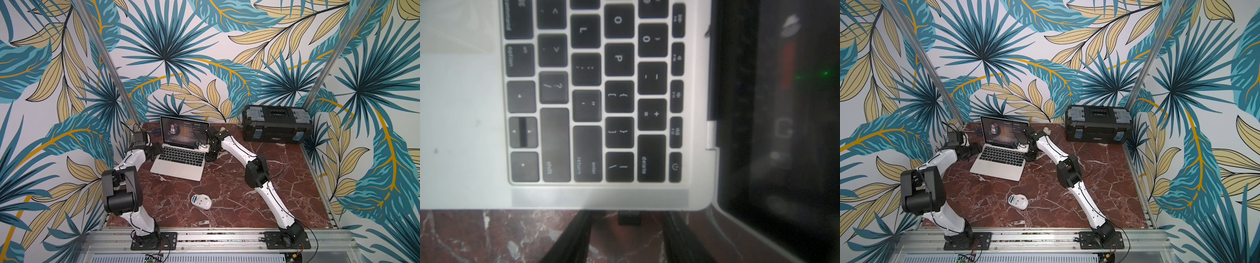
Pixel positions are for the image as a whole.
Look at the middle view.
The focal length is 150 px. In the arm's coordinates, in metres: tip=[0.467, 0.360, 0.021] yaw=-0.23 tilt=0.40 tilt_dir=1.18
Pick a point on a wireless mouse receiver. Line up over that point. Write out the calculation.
Wireless mouse receiver: pixel (629, 217)
Where the gripper would land: (627, 214)
Error right in the image ≈ 0.000 m
Error up in the image ≈ 0.001 m
Image right, in the arm's axes = (cos(yaw), sin(yaw)) = (cos(-0.23), sin(-0.23)) = (0.974, -0.228)
Image up, in the arm's axes = (-sin(yaw), cos(yaw)) = (0.228, 0.974)
Move = error right × image right + error up × image up = 0.000 × (0.974, -0.228) + 0.001 × (0.228, 0.974) = (0.000, 0.001) m
Target = tip + move = (0.467, 0.360) + (0.000, 0.001) = (0.467, 0.361) m
Length of the move = √(0.000² + 0.001²) = 0.001 m
Lined up before the move (within 0.02 m)? 0.001 < 0.02, so yes
